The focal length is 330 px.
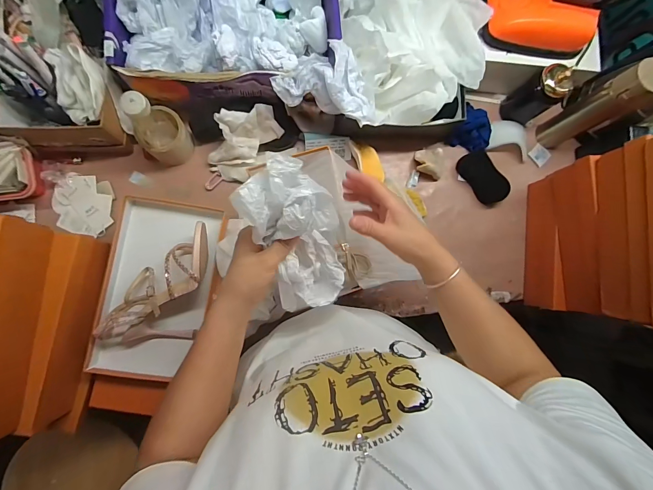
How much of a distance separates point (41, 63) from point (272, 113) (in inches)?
15.41

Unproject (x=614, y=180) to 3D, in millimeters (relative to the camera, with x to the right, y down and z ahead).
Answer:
(481, -108, 543)

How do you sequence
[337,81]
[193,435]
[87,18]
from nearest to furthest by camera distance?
[193,435] → [337,81] → [87,18]

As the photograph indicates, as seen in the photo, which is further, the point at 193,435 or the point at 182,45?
the point at 182,45

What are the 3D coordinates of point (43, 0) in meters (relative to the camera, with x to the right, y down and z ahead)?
(-0.524, -0.453, 0.603)

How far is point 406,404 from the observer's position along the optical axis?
0.266 m

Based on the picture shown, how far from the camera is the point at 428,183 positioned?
0.741 metres

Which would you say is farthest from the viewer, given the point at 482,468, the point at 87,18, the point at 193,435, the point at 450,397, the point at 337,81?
the point at 87,18

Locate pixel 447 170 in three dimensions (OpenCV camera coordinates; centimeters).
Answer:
(27.7, -17.1, 74.2)

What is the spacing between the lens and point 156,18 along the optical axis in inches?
22.72

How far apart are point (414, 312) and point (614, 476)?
50.0 cm

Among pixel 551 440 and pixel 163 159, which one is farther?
pixel 163 159

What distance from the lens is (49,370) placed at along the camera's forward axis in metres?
0.477

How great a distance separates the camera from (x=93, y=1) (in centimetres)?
61.1

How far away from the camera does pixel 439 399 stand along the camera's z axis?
266mm

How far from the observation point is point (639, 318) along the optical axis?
49.3cm

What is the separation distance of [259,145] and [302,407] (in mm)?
534

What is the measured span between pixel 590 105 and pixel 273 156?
2.239 feet

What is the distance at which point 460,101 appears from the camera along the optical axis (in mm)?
679

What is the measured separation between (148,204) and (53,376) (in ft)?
1.000

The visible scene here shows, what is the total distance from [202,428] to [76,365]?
12.69 inches

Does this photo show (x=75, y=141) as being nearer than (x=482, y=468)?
No

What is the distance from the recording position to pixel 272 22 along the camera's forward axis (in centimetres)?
61.9
